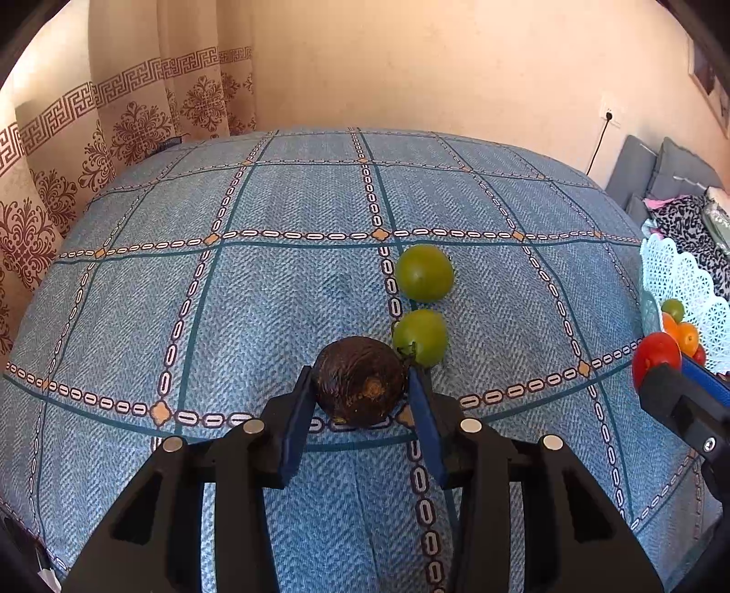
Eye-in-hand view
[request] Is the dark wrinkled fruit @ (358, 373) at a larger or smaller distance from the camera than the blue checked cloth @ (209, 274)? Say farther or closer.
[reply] closer
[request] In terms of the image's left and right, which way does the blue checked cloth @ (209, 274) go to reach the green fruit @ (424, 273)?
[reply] right
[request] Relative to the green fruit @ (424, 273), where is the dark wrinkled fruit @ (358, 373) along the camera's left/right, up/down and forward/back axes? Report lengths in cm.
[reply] 3.5 centimeters left, 4.4 centimeters down and 4.3 centimeters back
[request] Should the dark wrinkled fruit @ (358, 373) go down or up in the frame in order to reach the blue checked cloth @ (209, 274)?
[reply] up
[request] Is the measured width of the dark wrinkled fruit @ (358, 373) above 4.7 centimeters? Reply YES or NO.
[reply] NO
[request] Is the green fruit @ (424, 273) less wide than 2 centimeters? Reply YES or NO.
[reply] NO
